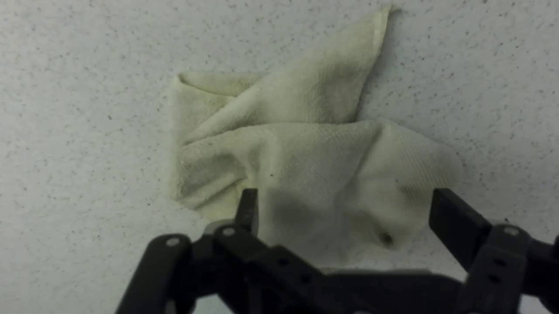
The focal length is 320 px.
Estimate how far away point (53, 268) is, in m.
0.27
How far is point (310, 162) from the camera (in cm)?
17.6
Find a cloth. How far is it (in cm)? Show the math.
Location: (344, 173)
Edges: (173, 198), (397, 124)
Size in the image = √((397 − 173)² + (198 − 124)²) = 236 px
Real size ≈ 14.9 cm
Distance from the camera = focal length × real size ÷ size in the image = 320 × 14.9 ÷ 236 = 20.2 cm
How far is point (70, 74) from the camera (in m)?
0.20
